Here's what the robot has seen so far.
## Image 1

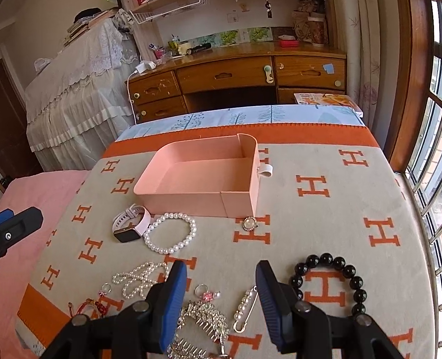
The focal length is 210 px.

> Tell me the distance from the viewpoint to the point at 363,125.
I'd estimate 384 millimetres.
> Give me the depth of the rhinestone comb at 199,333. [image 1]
I'd say 178 millimetres.
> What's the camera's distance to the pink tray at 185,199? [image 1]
Approximately 277 millimetres.
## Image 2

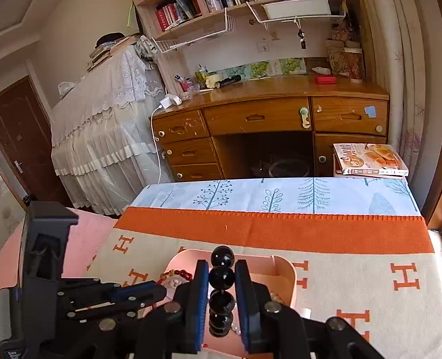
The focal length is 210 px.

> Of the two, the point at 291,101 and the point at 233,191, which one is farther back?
Farther: the point at 291,101
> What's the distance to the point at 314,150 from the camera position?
898 millimetres from the camera.
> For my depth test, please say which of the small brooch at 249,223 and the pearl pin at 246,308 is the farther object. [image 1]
Looks like the small brooch.
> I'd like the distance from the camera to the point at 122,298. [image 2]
I'd say 167 millimetres.
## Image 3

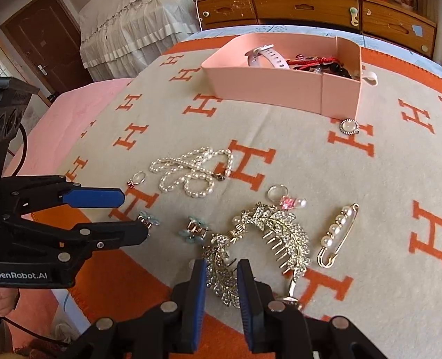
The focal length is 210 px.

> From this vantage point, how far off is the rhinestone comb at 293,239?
The depth is 129 millimetres.
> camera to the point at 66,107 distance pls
The point at 66,107 sits about 1011 millimetres away.
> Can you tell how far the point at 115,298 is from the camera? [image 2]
Somewhere near 166 millimetres.
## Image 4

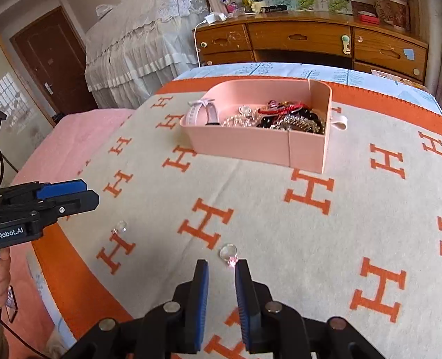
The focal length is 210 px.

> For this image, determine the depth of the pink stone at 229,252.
It's about 179 millimetres away.
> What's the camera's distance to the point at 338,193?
Looks like 187 millimetres.
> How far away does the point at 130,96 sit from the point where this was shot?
1594 millimetres.
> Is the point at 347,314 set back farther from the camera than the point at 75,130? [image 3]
no
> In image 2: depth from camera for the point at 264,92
I'd say 880 millimetres.
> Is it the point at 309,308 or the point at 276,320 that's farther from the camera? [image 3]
The more distant is the point at 309,308.
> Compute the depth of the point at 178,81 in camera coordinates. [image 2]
Maybe 1299 millimetres.
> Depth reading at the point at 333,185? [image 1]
Close to 285 millimetres.
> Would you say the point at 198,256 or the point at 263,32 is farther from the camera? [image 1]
The more distant is the point at 263,32.
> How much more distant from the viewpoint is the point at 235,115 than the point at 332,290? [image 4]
Around 188 millimetres, I think.
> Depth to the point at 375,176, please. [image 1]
It's about 278 millimetres away.
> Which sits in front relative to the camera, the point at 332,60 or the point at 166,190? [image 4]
the point at 166,190
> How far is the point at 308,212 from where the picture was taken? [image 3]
Looks like 144 millimetres.
